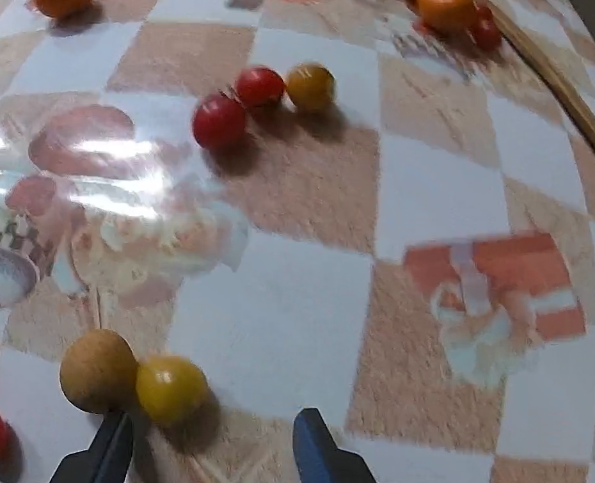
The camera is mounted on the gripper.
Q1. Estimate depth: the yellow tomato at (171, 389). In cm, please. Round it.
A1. 10 cm

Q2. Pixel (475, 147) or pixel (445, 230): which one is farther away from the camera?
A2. pixel (475, 147)

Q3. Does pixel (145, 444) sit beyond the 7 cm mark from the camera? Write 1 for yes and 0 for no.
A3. 1

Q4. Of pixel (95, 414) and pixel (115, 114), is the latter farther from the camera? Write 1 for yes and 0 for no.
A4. 1

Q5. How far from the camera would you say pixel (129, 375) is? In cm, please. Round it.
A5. 11 cm

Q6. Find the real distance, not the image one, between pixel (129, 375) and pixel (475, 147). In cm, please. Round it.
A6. 18 cm

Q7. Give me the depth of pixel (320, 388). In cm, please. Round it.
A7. 13 cm

